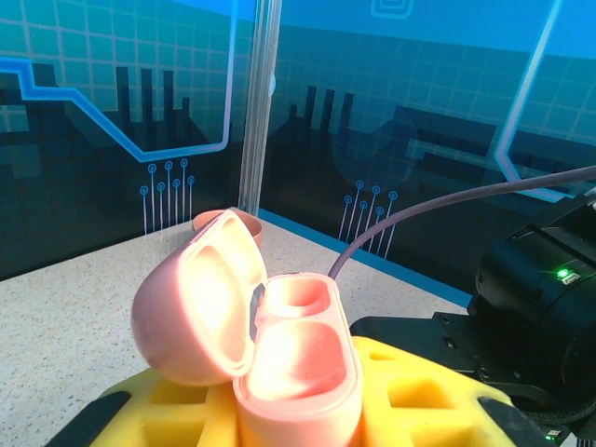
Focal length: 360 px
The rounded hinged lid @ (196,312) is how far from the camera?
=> Looks like 5.1 cm.
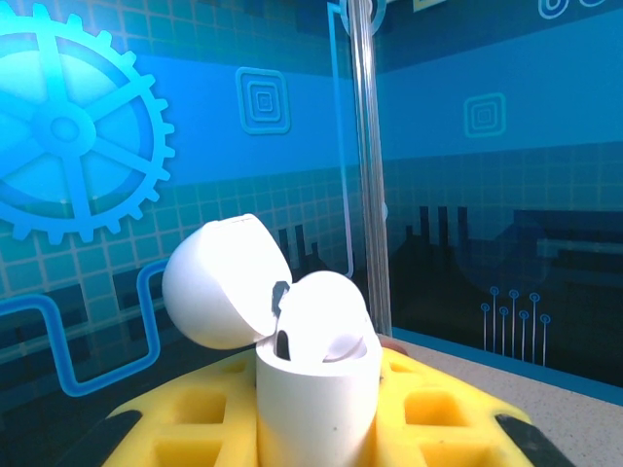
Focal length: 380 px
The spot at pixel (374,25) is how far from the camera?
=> Looks like 82.6 cm.
